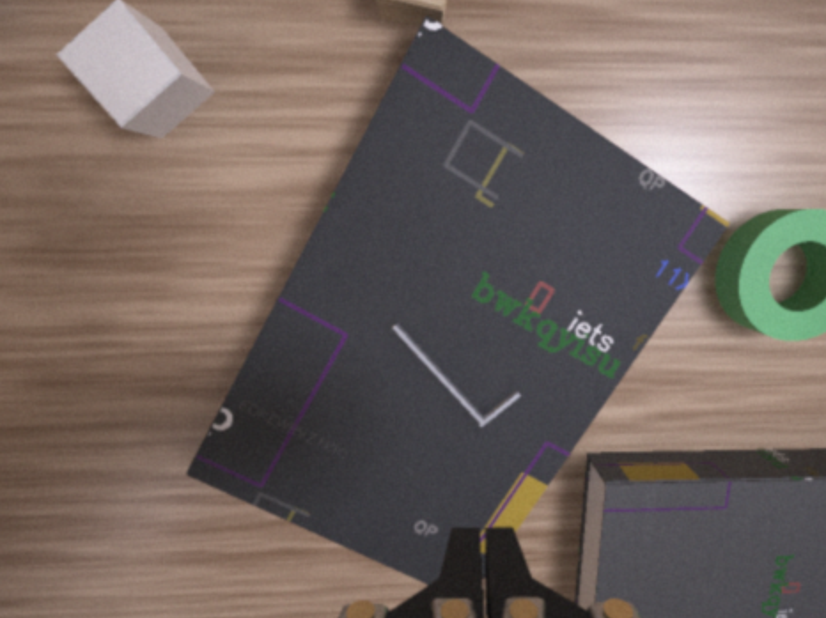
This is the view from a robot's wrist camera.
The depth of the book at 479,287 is 0.21 meters.
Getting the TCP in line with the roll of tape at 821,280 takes 0.16 meters to the right and 0.04 meters up.
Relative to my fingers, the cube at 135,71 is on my left.
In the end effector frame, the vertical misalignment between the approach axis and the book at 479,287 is 0.04 meters up.
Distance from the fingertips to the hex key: 0.11 meters.
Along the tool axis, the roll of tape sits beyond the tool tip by 0.14 meters.
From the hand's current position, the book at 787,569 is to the right.
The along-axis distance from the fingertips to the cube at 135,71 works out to 0.11 meters.
